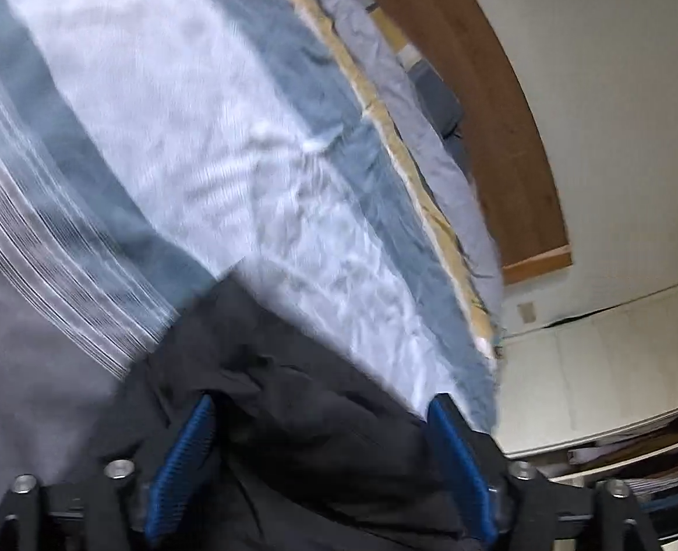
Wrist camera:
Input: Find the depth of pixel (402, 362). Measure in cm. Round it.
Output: Depth: 56 cm.
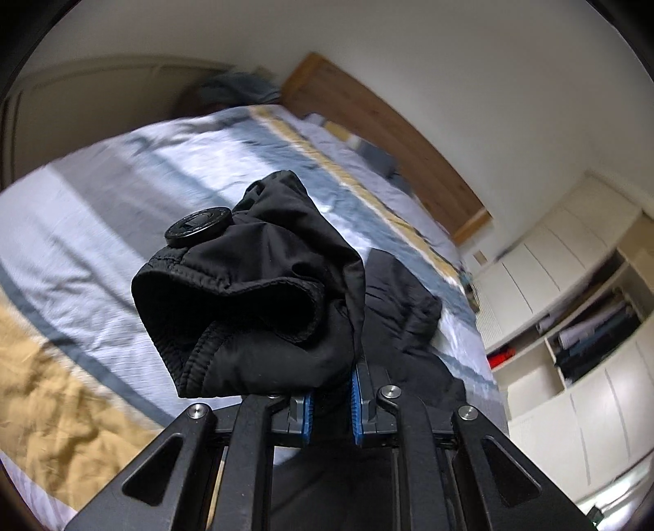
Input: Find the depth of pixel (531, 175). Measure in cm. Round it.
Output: Depth: 150 cm.
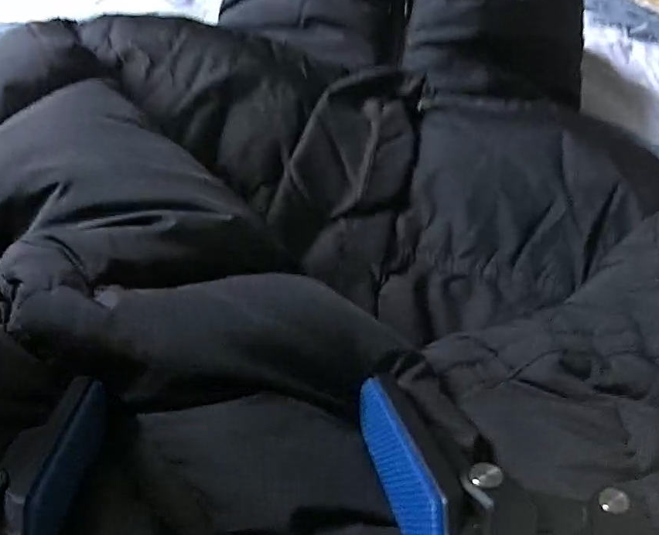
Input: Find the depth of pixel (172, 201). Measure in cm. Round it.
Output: Depth: 14 cm.
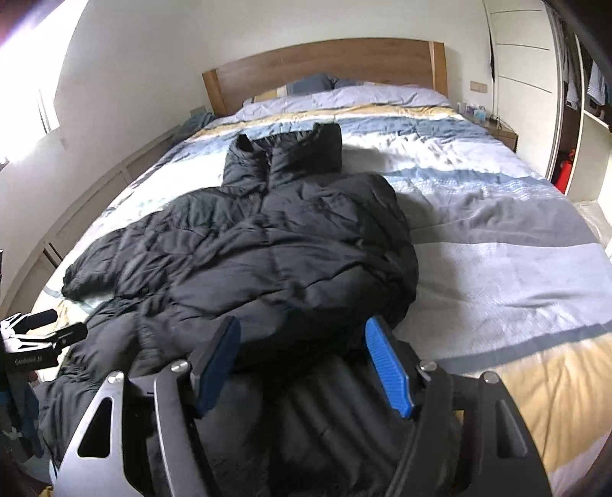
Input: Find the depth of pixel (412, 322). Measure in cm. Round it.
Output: Depth: 24 cm.
